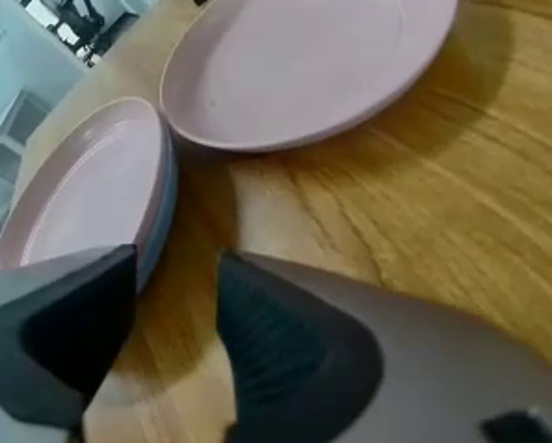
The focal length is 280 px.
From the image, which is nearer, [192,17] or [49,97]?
[192,17]

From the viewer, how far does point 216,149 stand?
206mm

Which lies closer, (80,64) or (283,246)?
(283,246)

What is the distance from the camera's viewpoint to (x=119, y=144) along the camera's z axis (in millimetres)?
248

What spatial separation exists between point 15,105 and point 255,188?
232.4 centimetres

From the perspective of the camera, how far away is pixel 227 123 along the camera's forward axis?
202mm

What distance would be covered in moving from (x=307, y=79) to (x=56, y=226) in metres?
0.27

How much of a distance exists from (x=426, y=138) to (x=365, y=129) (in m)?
0.03

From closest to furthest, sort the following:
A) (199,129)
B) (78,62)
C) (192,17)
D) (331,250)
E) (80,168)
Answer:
(331,250) < (199,129) < (80,168) < (192,17) < (78,62)

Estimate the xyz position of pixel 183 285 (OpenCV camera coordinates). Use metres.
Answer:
(-0.054, 0.042, 0.175)

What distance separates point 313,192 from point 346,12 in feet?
0.51

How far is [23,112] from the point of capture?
5.441ft

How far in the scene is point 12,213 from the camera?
0.24 metres

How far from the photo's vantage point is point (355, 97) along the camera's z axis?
169 mm

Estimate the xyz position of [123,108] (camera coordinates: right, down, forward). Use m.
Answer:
(-0.147, -0.104, 0.230)

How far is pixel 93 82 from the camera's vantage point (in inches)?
16.70

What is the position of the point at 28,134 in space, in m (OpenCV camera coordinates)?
(-2.211, -0.624, 1.813)

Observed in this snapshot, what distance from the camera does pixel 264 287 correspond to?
85mm

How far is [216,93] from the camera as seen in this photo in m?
0.22

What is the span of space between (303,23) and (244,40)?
6.3 cm

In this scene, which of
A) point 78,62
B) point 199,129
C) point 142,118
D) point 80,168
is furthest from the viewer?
point 78,62
